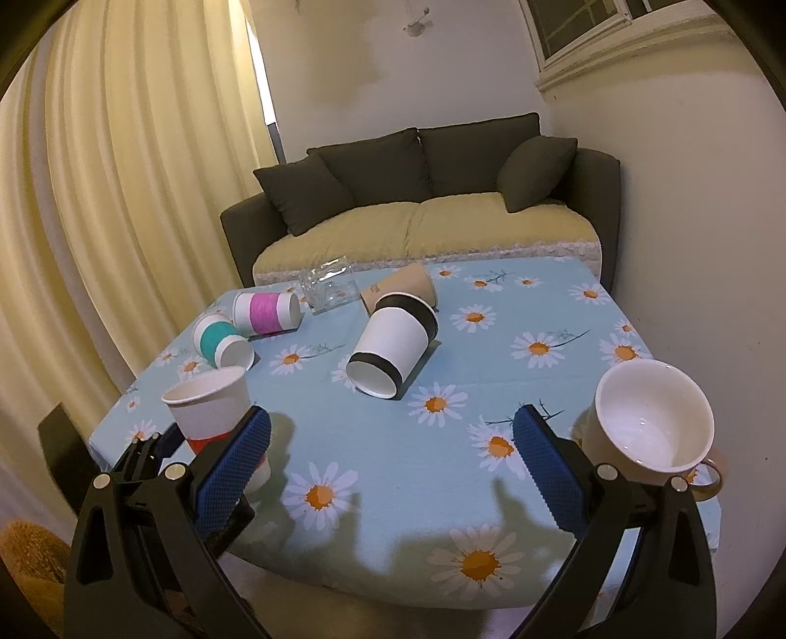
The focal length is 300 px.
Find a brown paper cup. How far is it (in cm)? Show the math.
Position in the image: (413, 280)
Edge pixels: (361, 292), (432, 283)
Size in the image = √((432 − 361)² + (292 − 283)²) = 72 px
Physical size ≈ 9.3 cm
Depth = focal length × physical size ÷ size in the image = 300 × 9.3 ÷ 72 = 38.8 cm
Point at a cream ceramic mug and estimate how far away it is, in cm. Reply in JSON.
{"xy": [634, 413], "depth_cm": 16.0}
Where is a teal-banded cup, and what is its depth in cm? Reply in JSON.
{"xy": [219, 342], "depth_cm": 35.0}
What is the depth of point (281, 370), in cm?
36.8
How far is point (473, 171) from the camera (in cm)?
111.0
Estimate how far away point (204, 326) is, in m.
0.375
